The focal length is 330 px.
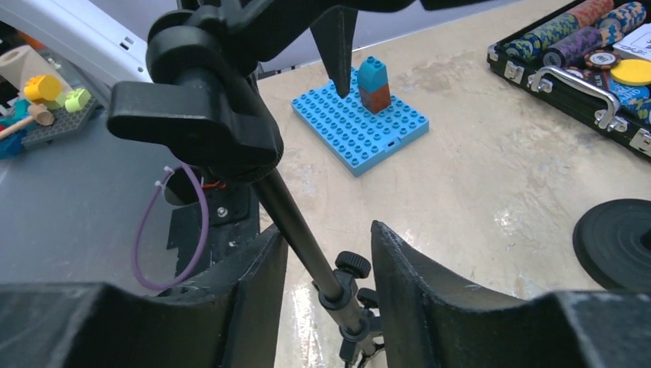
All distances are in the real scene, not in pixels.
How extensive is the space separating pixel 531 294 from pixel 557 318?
1.117 ft

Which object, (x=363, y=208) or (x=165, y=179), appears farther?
(x=165, y=179)

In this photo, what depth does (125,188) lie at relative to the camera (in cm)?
53.1

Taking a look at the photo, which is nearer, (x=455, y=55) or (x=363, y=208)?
(x=363, y=208)

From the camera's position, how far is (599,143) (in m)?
0.397

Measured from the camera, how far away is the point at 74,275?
448 millimetres

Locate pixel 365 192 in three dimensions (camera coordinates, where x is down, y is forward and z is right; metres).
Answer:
(0.004, 0.433, 0.043)

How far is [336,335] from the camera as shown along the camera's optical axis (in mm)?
334

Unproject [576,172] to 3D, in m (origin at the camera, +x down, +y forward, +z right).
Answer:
(-0.019, 0.381, 0.282)

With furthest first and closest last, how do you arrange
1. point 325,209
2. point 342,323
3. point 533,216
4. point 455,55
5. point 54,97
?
point 54,97 → point 455,55 → point 325,209 → point 533,216 → point 342,323

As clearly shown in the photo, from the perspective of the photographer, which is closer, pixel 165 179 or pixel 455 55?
pixel 165 179

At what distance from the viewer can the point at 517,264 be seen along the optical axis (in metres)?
0.335

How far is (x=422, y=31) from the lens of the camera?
62.6cm

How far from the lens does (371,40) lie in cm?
67.1

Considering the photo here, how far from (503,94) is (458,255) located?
0.269m

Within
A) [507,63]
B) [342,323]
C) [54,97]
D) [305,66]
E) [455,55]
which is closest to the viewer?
[342,323]

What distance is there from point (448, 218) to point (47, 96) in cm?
80.5

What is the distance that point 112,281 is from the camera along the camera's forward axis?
1.402 feet

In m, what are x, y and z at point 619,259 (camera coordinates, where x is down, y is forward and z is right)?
(0.065, 0.302, 0.264)

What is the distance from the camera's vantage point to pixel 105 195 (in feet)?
1.750

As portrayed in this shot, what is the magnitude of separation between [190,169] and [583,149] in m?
0.498

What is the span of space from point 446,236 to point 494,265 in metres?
0.056

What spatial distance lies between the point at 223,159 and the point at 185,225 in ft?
1.344
